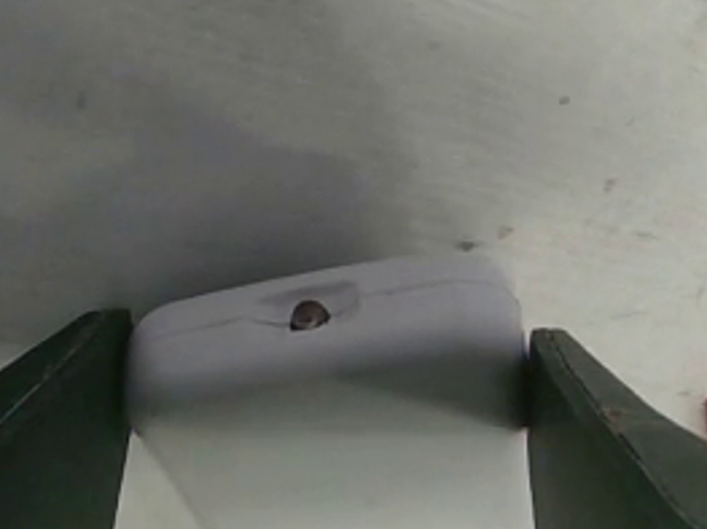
How much distance separates the camera from the whitish flat strip seen at (366,508)? Roughly is fine.

156 millimeters

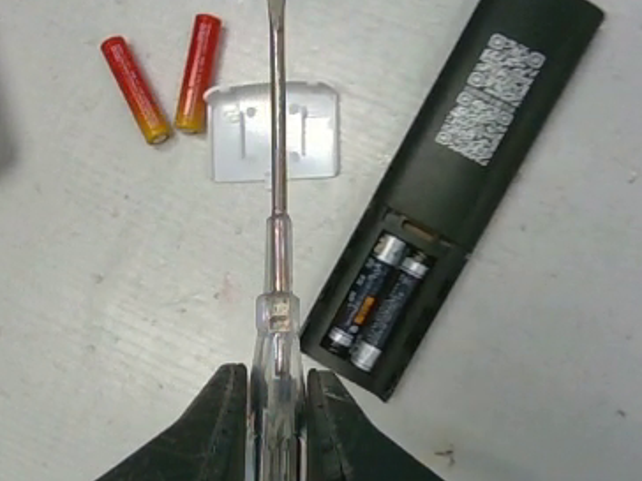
How much distance separates the camera from the point at (89,177)? Roughly is fine.

273 millimeters

